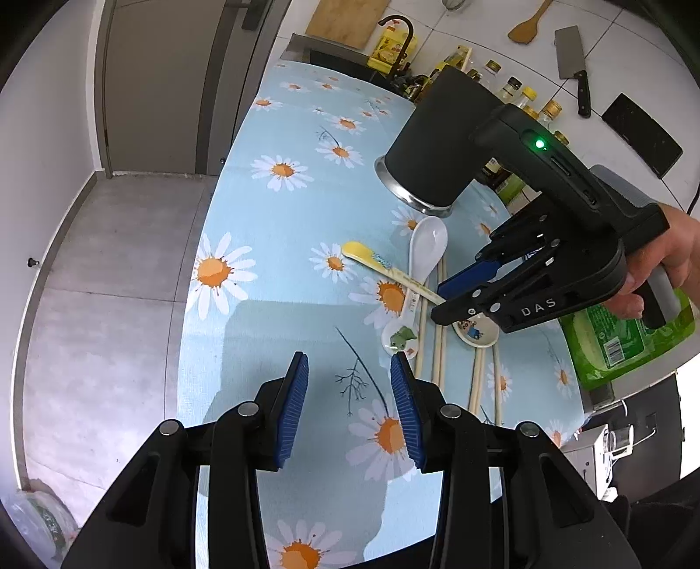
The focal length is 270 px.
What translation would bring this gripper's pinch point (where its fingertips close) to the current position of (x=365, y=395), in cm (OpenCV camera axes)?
(0.8, 2.9, 3.1)

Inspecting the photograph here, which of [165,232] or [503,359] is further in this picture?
[165,232]

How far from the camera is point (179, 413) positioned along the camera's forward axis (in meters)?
0.111

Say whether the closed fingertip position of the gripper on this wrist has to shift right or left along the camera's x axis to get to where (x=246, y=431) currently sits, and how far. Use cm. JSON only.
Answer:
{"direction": "left", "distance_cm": 3.1}

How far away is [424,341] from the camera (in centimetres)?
20.1

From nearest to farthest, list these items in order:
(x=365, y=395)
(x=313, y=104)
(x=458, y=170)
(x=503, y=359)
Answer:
(x=365, y=395) → (x=503, y=359) → (x=458, y=170) → (x=313, y=104)

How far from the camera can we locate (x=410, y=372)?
4.08 inches

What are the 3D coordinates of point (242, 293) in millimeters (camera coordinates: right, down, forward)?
(-70, 1, 162)

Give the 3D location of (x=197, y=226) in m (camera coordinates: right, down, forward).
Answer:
(-0.754, -0.322, 1.135)

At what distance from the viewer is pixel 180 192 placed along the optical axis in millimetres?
1188

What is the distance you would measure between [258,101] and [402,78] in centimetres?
78.4

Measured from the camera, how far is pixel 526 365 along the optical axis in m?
0.245

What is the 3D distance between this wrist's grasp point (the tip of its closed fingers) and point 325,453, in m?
0.057

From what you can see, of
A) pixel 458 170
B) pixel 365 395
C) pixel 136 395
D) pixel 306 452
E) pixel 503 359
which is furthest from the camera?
pixel 136 395

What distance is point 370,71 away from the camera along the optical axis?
83.6 centimetres

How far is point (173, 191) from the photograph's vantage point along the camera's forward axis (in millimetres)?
1171

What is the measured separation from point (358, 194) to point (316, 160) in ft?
0.208

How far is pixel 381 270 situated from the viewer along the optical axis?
0.702 feet

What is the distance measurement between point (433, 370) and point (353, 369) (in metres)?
0.065

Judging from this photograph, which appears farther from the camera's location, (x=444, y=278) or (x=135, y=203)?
(x=135, y=203)

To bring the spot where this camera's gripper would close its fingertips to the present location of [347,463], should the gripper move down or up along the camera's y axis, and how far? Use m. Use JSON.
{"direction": "down", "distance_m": 0.063}

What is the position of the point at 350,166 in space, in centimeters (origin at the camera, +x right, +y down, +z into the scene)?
(-0.1, -14.8, 29.1)

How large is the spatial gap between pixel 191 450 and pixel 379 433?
0.118 metres

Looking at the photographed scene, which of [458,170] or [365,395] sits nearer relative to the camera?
[365,395]

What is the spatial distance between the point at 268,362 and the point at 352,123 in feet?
1.262

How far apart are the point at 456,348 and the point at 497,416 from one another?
0.074m

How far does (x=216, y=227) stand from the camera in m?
0.177
